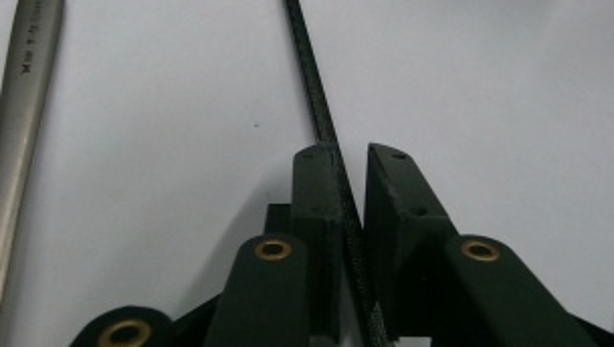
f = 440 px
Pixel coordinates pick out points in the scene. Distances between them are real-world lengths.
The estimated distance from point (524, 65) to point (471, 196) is 60 mm.
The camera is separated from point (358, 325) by 91 mm.
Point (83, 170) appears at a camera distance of 111 mm.
